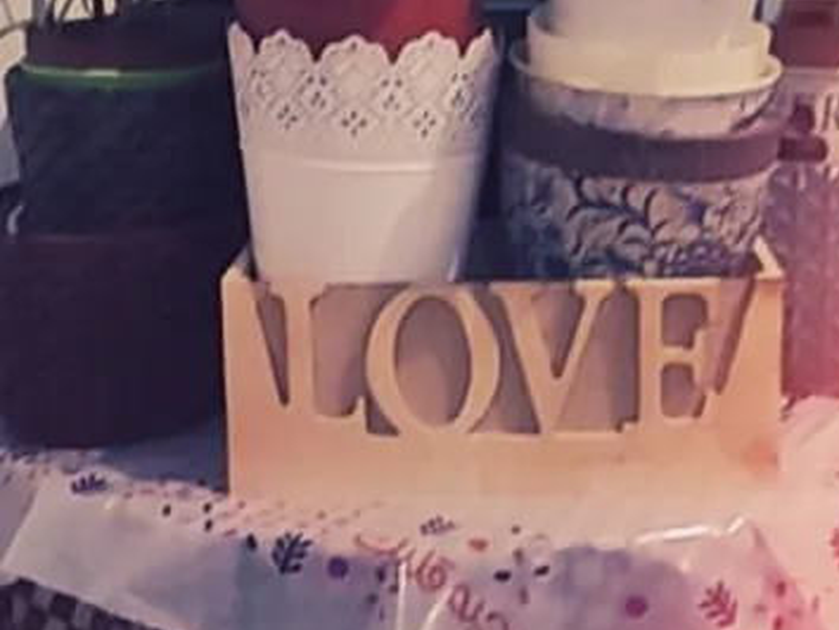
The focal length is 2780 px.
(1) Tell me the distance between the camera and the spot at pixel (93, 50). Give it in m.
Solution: ~1.48 meters
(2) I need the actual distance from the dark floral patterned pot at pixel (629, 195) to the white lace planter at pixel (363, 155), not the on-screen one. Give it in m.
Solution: ~0.14 meters
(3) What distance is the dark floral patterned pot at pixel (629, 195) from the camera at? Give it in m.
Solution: ~1.42 meters
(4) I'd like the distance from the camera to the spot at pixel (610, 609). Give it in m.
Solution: ~1.38 meters
